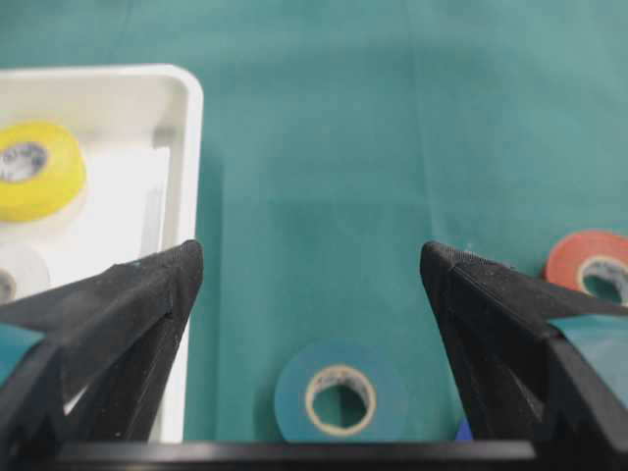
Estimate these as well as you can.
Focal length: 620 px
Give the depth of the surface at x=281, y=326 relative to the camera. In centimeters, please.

Close to 37.3 centimeters.

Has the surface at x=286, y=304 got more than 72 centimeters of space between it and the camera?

no

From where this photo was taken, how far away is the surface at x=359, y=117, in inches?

About 18.5 inches.

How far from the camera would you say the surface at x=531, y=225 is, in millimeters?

I'd estimate 417 millimeters.

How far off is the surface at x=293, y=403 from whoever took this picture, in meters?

I'd estimate 0.329 meters.

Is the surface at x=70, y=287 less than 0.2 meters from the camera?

yes

